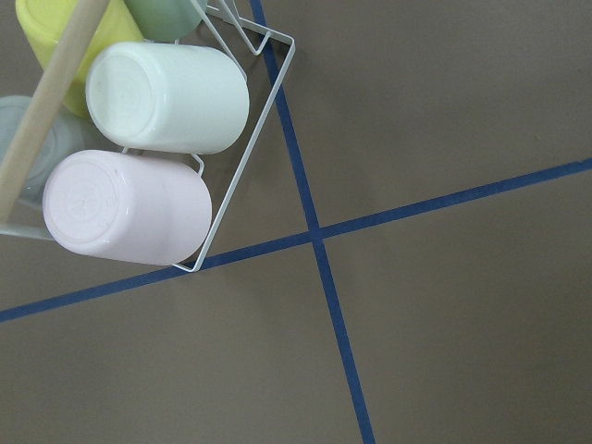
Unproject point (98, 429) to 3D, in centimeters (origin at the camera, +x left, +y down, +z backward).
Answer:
(17.7, 18.4, -38.5)

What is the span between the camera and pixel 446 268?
1.212ft

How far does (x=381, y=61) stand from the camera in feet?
1.277

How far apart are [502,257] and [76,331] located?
385 mm

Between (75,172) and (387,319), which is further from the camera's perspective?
(387,319)

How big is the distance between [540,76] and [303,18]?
0.217m

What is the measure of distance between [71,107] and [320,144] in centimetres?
20.1

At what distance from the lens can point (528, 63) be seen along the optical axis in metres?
0.377

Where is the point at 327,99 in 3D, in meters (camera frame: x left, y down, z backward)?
(-0.029, -0.114, -0.391)

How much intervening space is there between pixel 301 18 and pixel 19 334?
0.393 meters

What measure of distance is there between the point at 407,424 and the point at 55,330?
32.5cm

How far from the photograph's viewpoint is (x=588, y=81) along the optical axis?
14.63 inches

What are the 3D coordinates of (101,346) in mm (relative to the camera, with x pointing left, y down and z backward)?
(177, 111, -390)

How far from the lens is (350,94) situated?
389 millimetres

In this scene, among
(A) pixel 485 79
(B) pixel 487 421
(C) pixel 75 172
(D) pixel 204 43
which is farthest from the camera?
(D) pixel 204 43

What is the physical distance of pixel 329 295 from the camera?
0.377m

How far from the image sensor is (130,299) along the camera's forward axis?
1.285 feet

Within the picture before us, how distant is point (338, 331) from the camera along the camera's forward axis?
0.373 m

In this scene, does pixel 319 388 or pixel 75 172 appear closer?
pixel 75 172

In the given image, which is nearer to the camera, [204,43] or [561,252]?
[561,252]

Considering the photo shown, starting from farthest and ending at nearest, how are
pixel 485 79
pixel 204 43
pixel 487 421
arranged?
pixel 204 43 > pixel 485 79 > pixel 487 421

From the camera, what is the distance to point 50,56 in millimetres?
250

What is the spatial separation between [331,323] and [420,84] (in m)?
0.226
